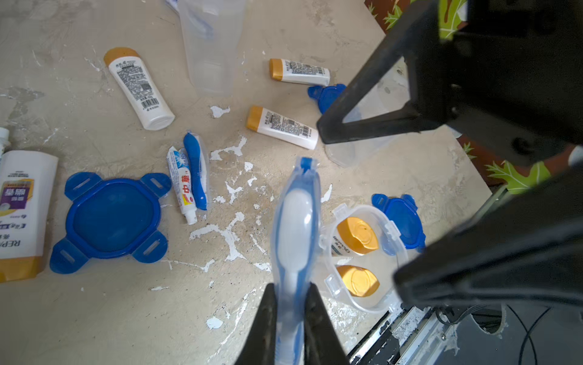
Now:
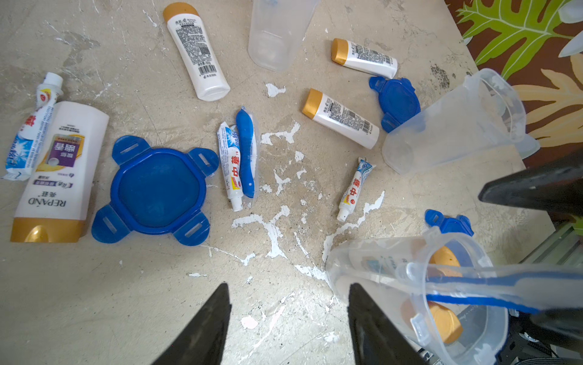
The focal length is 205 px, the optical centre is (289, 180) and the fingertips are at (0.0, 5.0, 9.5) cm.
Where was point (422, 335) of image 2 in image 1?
[334, 291]
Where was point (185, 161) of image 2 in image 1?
[137, 187]
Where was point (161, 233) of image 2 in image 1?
[120, 255]
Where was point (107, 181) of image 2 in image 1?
[62, 217]
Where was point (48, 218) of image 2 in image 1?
[3, 259]
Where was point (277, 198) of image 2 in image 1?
[231, 207]
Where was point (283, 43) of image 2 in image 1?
[222, 69]
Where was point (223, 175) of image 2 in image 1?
[176, 194]
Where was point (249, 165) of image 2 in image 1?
[199, 181]
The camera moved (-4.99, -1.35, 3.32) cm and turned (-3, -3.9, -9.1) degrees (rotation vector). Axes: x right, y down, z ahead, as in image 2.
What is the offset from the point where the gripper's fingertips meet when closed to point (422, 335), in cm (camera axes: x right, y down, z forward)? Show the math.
In image 1: (334, 291)
Lens distortion: small
With the camera's turn undone = (334, 291) rotated by (3, 3.9, 9.1) degrees = (330, 286)
Disparity in x = 330 − 422 = -92 px
Pixels from centre = 330 − 289 = 41 px
Depth = (focal length × move right − pixels from centre × move ahead) ÷ disparity = (205 × (-4.99) − 41 × 3.32) ÷ (-92) = (-1022.95 − 136.12) ÷ (-92) = -1159.07 ÷ (-92) = 12.6 cm
Right of the camera ≈ 8.2 cm
Down from the camera ≈ 8.9 cm
Offset = (right, down, depth) − fingertips = (8.2, 8.9, 12.6) − (0.0, 5.0, 9.5) = (8.2, 3.9, 3.1) cm
If I closed now, would that point be between the fingertips? no
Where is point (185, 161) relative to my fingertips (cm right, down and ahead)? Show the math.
In image 1: (137, 187)
Lens distortion: small
With the camera's turn undone = (137, 187) rotated by (3, 3.9, 9.1) degrees = (159, 154)
Disparity in x = 159 − 185 = -26 px
Pixels from centre = 159 − 289 = -130 px
Depth = (focal length × move right − pixels from centre × move ahead) ÷ disparity = (205 × (-4.99) − (-130) × 3.32) ÷ (-26) = (-1022.95 − (-431.6)) ÷ (-26) = -591.35 ÷ (-26) = 22.7 cm
Right of the camera = (x − centre x) × depth ÷ focal length = (185 − 289) × 22.7 ÷ 205 = -11.5 cm
Down from the camera = (y − centre y) × depth ÷ focal length = (161 − 180) × 22.7 ÷ 205 = -2.1 cm
Offset = (right, down, depth) − fingertips = (-11.5, -2.1, 22.7) − (0.0, 5.0, 9.5) = (-11.5, -7.1, 13.2) cm
If I closed now, would that point be between the fingertips? no
